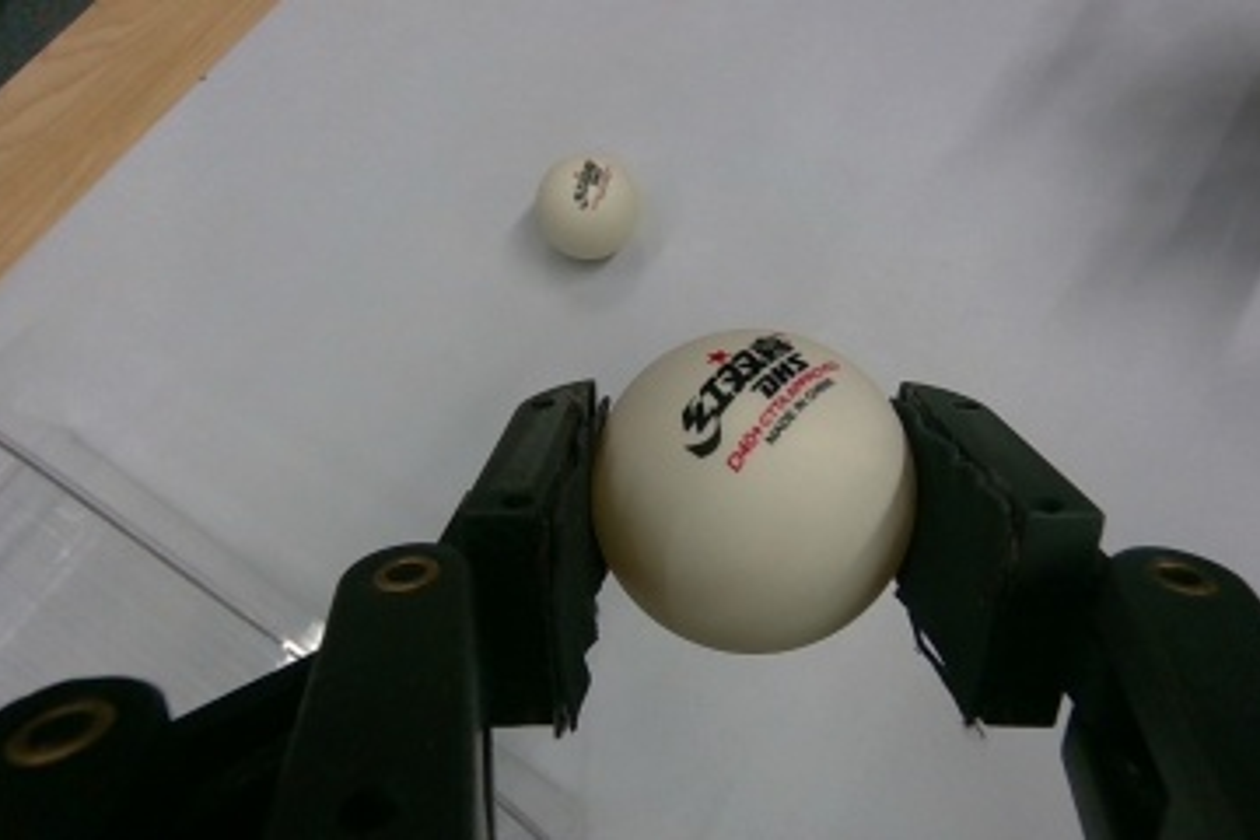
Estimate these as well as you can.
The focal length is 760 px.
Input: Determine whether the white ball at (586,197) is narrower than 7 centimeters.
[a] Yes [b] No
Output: a
